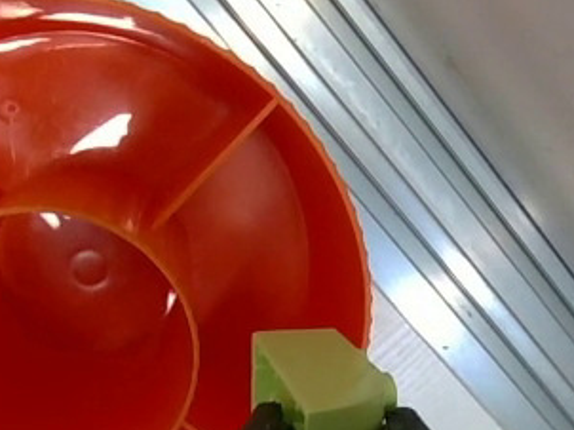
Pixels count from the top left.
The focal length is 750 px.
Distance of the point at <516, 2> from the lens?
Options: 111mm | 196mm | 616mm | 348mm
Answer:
196mm
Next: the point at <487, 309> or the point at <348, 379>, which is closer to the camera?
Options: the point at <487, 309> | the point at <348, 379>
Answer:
the point at <348, 379>
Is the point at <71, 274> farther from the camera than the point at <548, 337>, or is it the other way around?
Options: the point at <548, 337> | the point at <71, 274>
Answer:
the point at <548, 337>
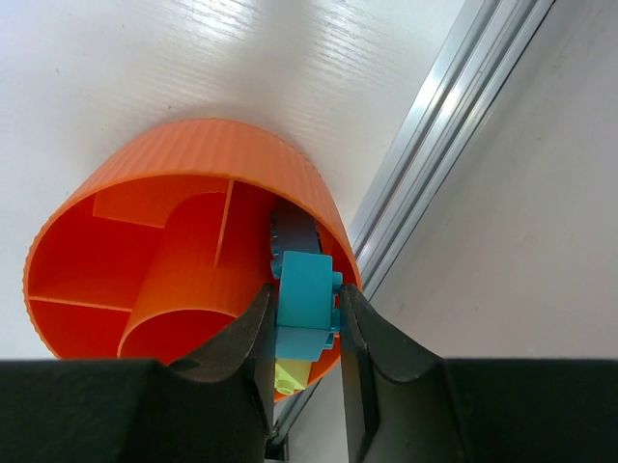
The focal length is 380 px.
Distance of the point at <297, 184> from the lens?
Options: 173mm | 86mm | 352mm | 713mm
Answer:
173mm
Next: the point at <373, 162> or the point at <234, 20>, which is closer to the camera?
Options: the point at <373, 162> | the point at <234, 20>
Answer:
the point at <234, 20>
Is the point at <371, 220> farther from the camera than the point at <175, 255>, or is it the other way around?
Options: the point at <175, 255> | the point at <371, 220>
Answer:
the point at <371, 220>
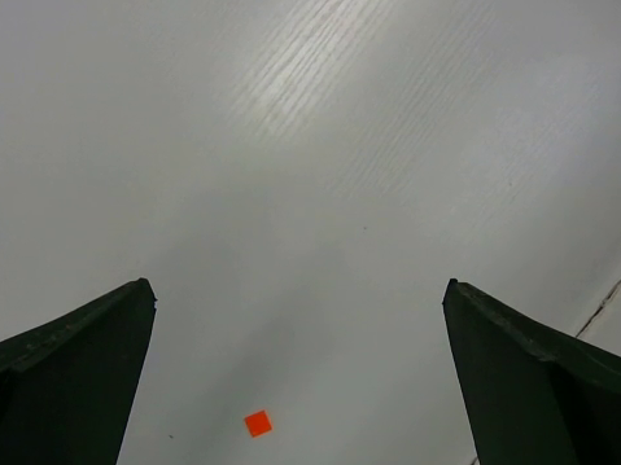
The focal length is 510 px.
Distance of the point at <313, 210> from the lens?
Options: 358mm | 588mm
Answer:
358mm
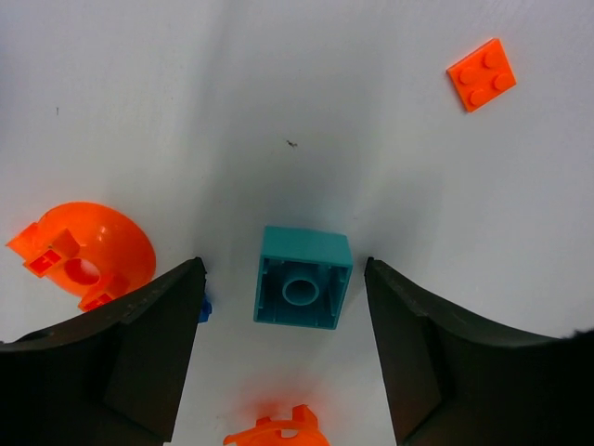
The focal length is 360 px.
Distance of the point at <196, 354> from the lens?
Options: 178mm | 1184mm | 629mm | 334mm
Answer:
178mm
